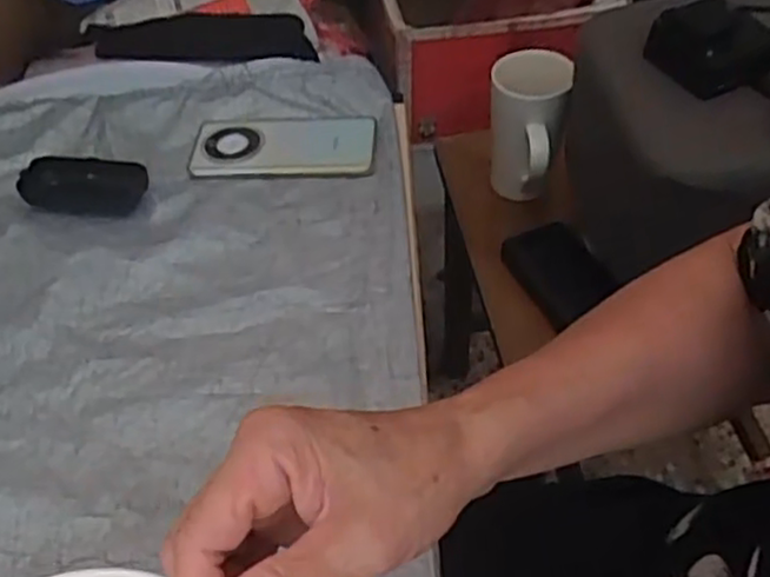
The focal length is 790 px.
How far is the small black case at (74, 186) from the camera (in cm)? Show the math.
Opposite edges: (16, 182), (148, 189)
Real size parallel to the image plane ≈ 11.4 cm
Size in pixels = √((148 - 16)² + (189 - 182)²) = 132 px
Distance = focal length × real size / size in pixels = 790 × 11.4 / 132 = 68.2 cm
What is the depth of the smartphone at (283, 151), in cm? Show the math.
Opposite edges: (192, 150), (375, 146)
Real size parallel to the image plane ≈ 16.3 cm
Size in pixels = √((375 - 192)² + (150 - 146)²) = 183 px
Distance = focal length × real size / size in pixels = 790 × 16.3 / 183 = 70.4 cm
